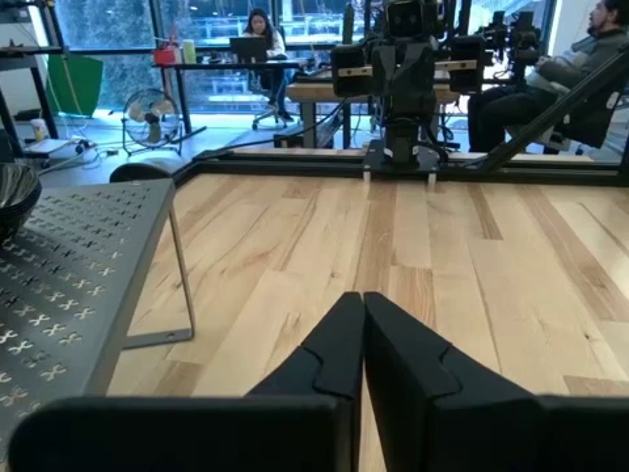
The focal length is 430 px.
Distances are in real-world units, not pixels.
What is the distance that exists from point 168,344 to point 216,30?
4240 millimetres

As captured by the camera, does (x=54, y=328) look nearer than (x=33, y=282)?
Yes

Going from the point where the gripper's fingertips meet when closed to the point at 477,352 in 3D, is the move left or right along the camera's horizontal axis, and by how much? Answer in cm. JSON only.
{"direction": "right", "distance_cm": 11.6}

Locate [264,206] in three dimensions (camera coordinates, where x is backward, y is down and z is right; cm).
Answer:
(-62.6, -4.3, -7.3)

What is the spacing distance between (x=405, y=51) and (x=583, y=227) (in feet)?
1.03

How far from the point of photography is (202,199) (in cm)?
65.8

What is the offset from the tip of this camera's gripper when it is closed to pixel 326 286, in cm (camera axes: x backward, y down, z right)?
(-31.7, 3.0, 0.0)

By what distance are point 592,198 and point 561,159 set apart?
14.8 cm

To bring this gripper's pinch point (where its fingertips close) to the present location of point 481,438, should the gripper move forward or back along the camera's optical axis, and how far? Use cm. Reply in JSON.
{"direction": "back", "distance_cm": 6.5}

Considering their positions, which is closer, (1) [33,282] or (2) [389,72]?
(1) [33,282]

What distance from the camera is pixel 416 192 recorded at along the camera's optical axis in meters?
0.65

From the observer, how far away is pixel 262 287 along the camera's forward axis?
428 mm

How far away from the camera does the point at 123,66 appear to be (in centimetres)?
430.2

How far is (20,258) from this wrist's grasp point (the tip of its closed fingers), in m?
0.18

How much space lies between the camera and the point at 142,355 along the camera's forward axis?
342 millimetres

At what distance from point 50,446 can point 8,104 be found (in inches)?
183.17

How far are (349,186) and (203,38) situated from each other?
3.95m

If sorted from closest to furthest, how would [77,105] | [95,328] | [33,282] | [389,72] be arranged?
[95,328]
[33,282]
[389,72]
[77,105]

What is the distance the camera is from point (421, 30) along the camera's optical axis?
1.734 feet

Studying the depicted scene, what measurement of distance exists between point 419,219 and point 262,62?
10.615 ft

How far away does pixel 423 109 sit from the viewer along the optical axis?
2.112 ft

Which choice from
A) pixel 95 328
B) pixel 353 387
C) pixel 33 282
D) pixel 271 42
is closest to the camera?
pixel 353 387

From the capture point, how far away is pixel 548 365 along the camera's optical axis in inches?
12.29

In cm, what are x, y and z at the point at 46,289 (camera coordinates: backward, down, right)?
(-18.1, 2.2, -11.3)

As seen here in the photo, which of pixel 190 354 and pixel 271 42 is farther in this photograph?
pixel 271 42

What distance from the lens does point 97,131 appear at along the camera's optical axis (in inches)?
171.85

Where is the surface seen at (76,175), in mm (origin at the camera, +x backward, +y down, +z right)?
(-3522, -500, -1952)
